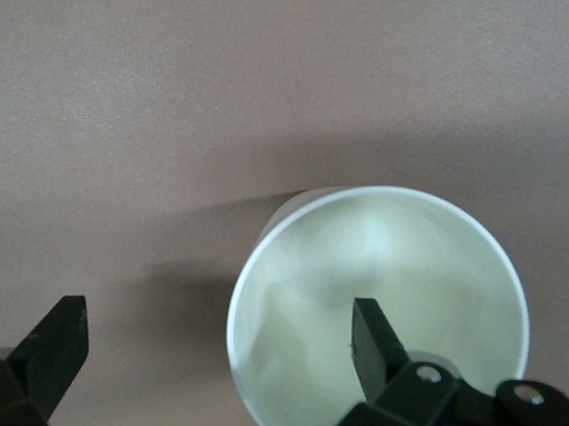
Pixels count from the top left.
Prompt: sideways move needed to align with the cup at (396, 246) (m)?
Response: right: 0.073 m

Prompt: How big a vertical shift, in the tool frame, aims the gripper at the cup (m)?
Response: up: 0.020 m

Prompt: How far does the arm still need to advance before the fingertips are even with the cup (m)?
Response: 0.028 m

